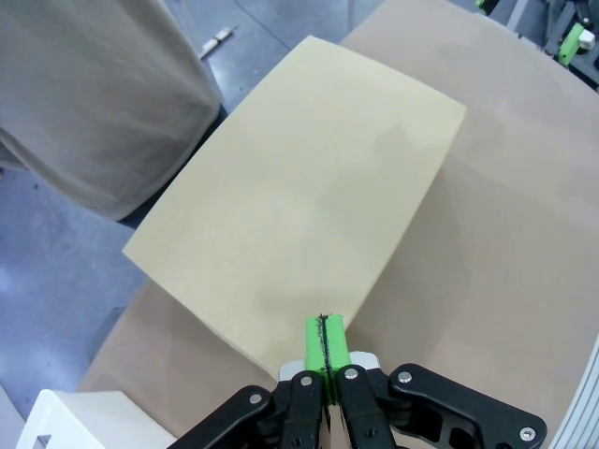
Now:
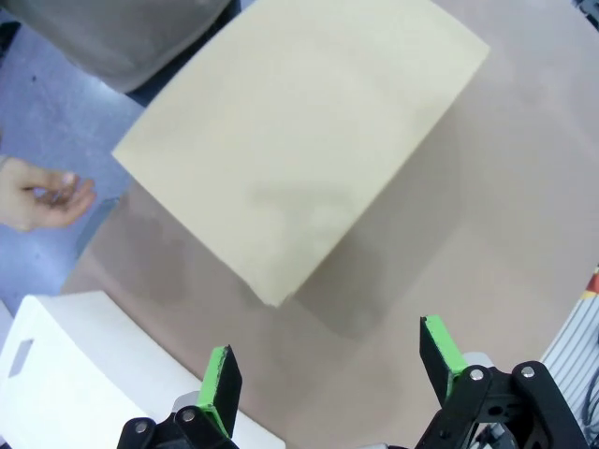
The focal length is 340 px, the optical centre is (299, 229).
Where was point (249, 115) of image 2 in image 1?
[252, 206]
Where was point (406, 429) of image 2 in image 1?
out of view
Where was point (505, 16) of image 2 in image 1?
[475, 75]
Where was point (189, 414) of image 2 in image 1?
on the gripper
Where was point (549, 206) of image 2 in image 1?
[552, 245]
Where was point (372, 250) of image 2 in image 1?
[388, 324]
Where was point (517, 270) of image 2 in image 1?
[533, 315]
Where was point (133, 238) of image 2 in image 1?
[148, 338]
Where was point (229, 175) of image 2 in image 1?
[240, 265]
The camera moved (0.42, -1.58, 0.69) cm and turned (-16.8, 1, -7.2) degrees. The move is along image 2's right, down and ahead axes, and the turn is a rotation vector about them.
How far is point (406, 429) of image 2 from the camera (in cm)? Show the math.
Same point in image 1: out of view, so can't triangulate
Estimated depth ≈ 39.5 cm
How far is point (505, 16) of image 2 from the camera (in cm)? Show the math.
Same point in image 1: (475, 75)
Lens distortion: too large to triangulate
Estimated depth ≈ 39.7 cm
